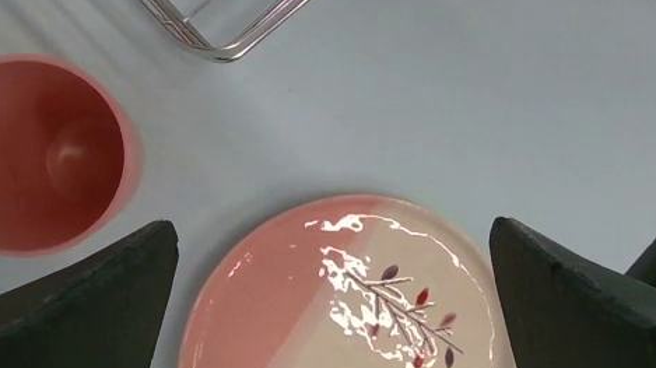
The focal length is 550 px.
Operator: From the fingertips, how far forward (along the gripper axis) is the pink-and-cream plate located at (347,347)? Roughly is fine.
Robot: Around 5 cm.
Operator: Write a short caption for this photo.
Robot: Gripper above tableware on a table
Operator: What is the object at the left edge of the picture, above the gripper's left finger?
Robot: A pinkish-red cup
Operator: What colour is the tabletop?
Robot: Light grey
